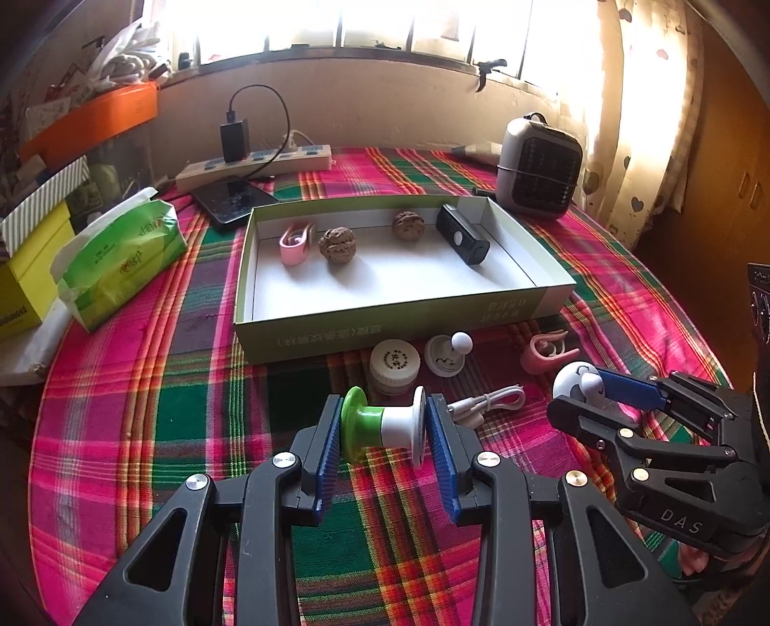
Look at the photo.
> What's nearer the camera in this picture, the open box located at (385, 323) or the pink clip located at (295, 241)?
open box
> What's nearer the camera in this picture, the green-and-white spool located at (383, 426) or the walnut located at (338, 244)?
green-and-white spool
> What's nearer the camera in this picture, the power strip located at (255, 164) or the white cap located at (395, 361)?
white cap
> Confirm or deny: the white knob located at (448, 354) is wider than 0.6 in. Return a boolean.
true
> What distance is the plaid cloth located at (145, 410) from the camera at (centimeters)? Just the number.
13.4
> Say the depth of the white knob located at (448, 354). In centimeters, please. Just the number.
16.6
